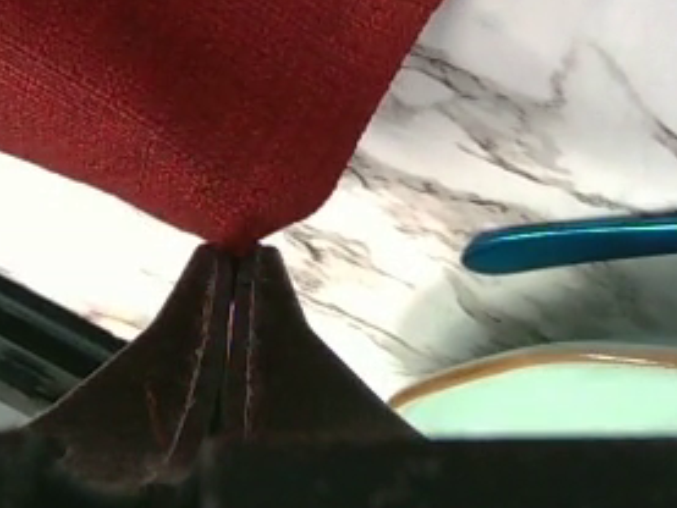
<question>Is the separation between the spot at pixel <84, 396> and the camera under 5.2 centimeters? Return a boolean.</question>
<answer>false</answer>
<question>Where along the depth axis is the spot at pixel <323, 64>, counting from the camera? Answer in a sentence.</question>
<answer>That's 15.0 centimeters.</answer>
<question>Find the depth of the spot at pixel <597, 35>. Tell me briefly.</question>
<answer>13.5 centimeters from the camera.</answer>
